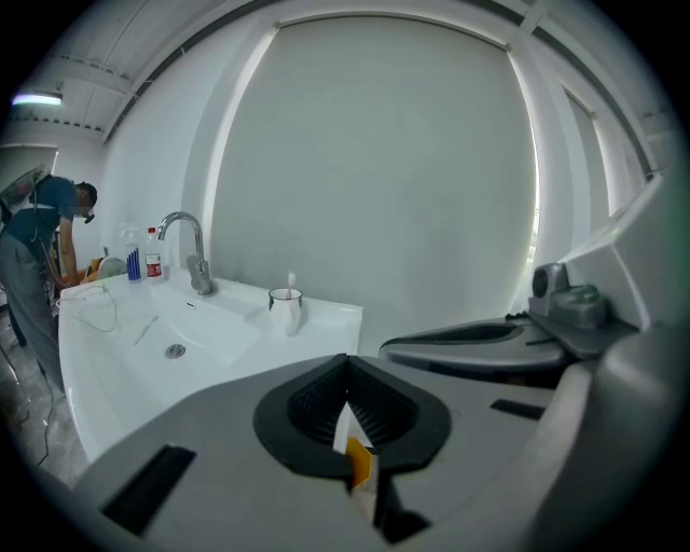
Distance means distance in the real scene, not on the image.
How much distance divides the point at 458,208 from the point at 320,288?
0.63 meters

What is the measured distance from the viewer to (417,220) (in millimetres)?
561

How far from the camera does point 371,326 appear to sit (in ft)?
2.14

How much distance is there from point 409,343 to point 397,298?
21.90 inches

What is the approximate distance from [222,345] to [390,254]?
61.4 centimetres

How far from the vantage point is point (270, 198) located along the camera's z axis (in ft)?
1.94

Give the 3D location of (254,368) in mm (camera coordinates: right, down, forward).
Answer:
(-166, 170, 255)

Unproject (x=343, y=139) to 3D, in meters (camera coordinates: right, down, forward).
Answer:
(-0.006, -0.535, 0.526)

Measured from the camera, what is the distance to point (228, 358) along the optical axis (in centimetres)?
33.9

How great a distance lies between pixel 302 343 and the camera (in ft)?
1.11

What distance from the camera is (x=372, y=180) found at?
0.55 m

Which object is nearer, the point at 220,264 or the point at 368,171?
the point at 368,171

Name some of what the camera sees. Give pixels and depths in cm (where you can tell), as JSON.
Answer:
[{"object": "toothbrush", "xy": [291, 280]}, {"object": "cup", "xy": [286, 308], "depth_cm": 33.0}]

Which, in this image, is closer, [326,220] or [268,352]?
[268,352]

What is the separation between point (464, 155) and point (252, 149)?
90.2 cm

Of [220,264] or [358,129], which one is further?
[220,264]

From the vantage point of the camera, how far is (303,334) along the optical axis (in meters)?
0.37

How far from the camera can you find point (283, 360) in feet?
0.93
